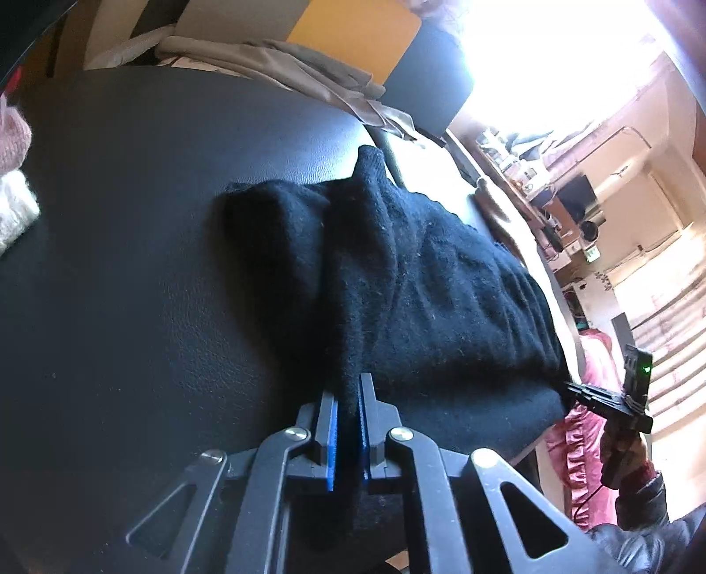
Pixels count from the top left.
Query: Seen from the camera, which is farther off, point column 175, row 257 or point column 546, row 255?
(A) point column 546, row 255
(B) point column 175, row 257
Result: (A) point column 546, row 255
Query: What's the distance to the black counter near column 133, row 274 from the camera position?
(A) 245 millimeters
(B) 119 millimeters
Result: (B) 119 millimeters
Query: How far is point column 386, row 422 from where the picture was taken?
(A) 125 millimeters
(B) 63 millimeters
(C) 89 millimeters
(D) 45 millimeters
Result: (C) 89 millimeters
